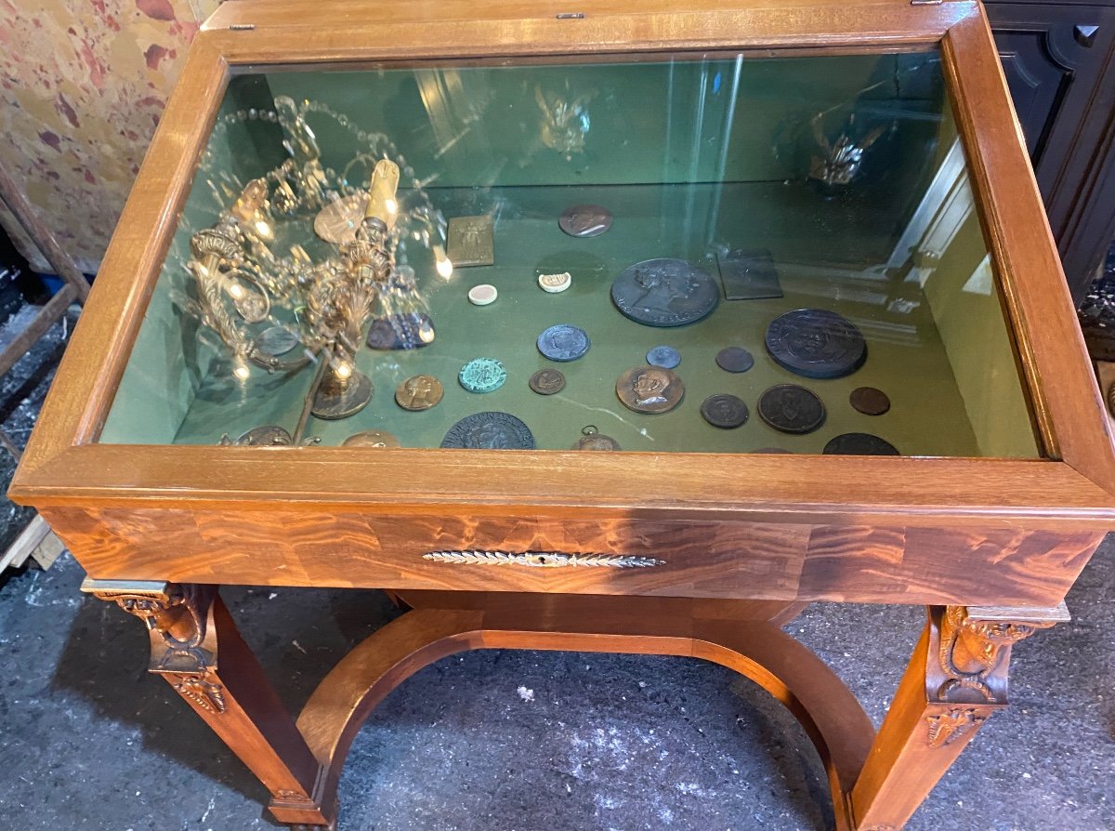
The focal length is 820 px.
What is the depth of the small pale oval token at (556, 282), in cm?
127.6
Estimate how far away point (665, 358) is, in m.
1.157
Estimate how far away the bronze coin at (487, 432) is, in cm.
103.7
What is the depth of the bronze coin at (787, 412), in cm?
106.9
